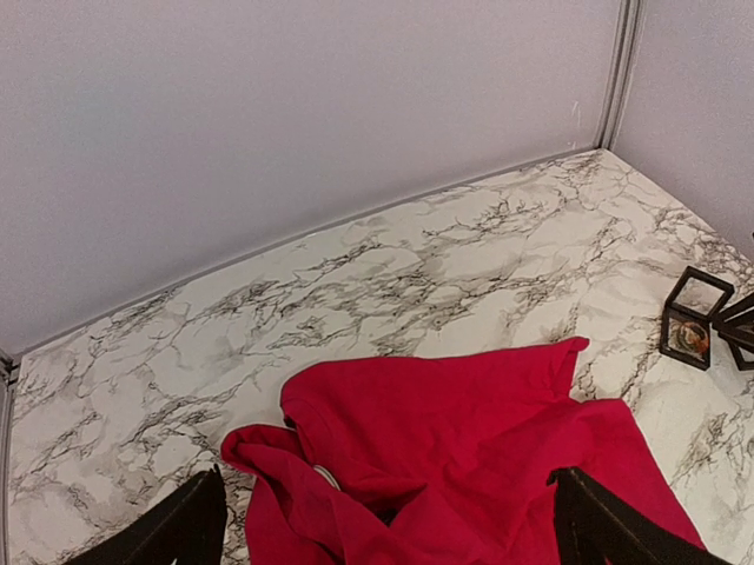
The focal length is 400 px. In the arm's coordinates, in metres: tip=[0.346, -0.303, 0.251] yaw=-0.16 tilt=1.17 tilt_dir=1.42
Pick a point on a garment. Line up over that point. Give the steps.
Garment: pixel (449, 446)
Where the gripper would land: (398, 545)
Offset right in the picture ~ 0.045 m
Offset up in the picture ~ 0.097 m
Picture right, in the arm's axes = (cos(yaw), sin(yaw)) = (cos(-0.16), sin(-0.16)) = (0.987, -0.159)
Picture up, in the arm's axes = (-sin(yaw), cos(yaw)) = (0.159, 0.987)
Move = offset right * picture right + offset up * picture up = 0.045 * (0.987, -0.159) + 0.097 * (0.159, 0.987) = (0.060, 0.089) m
Goal = tip + move = (0.346, -0.303) + (0.060, 0.089) = (0.406, -0.214) m
Distance to move = sqrt(0.060**2 + 0.089**2) = 0.107 m
Lined up before the move (within 0.02 m)? 0.107 >= 0.02, so no
